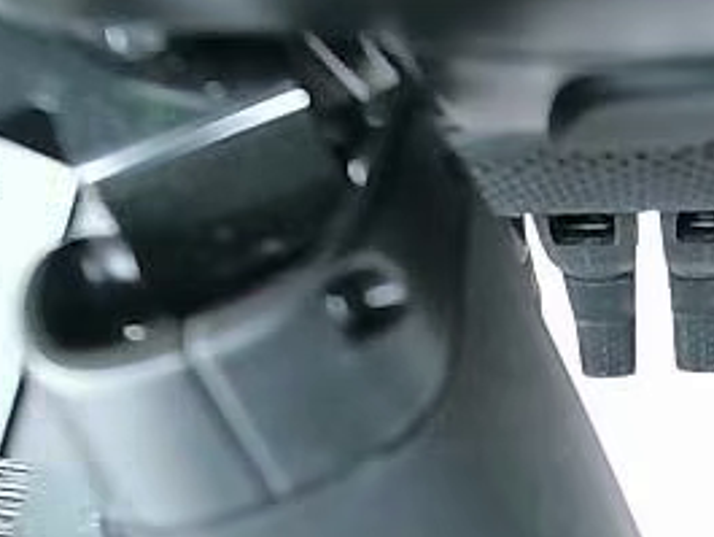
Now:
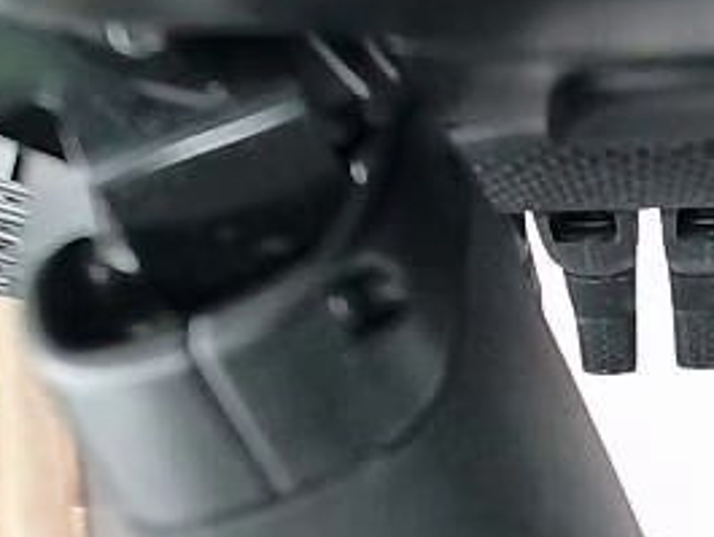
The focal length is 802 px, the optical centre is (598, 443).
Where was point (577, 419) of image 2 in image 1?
on the gripper
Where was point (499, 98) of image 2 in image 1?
on the gripper
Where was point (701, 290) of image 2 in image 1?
on the gripper
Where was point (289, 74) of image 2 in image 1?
on the gripper
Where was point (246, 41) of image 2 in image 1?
on the gripper
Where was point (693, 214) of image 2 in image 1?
on the gripper
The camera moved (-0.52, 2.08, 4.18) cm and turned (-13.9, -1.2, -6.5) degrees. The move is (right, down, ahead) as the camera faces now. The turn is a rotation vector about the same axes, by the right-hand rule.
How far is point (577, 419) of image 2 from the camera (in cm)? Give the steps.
Match in image 1: it moves with the camera, so can't triangulate
Depth ≈ 6.5 cm
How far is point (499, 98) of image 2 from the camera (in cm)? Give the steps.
Match in image 1: it moves with the camera, so can't triangulate
Depth ≈ 5.3 cm
